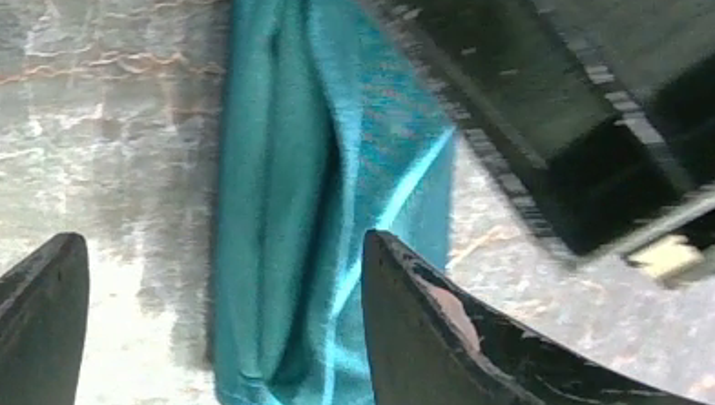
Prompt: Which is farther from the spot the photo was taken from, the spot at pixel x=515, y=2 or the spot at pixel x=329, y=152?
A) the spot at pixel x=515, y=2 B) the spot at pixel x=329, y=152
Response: B) the spot at pixel x=329, y=152

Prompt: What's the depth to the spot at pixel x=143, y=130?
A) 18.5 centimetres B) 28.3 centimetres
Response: A) 18.5 centimetres

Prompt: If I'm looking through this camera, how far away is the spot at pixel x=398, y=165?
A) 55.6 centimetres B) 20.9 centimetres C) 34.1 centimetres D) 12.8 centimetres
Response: B) 20.9 centimetres

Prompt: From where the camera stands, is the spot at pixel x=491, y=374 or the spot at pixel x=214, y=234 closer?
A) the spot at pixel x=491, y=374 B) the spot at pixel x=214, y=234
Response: A) the spot at pixel x=491, y=374

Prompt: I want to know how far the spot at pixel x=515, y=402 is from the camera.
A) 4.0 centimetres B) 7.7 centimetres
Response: B) 7.7 centimetres

